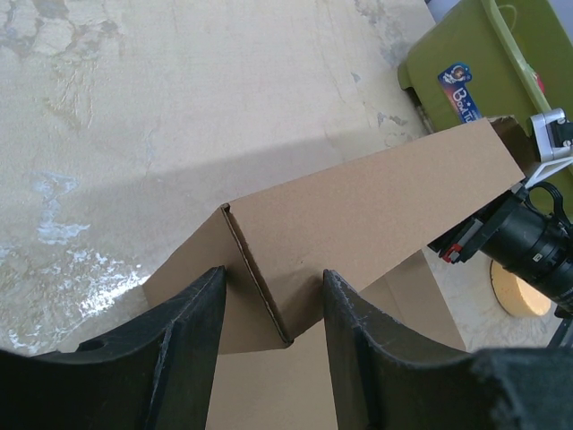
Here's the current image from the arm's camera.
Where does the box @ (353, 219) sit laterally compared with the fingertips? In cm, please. 3.8 cm right to line up with the box @ (353, 219).
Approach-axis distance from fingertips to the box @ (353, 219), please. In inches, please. Roughly 1.3 in.
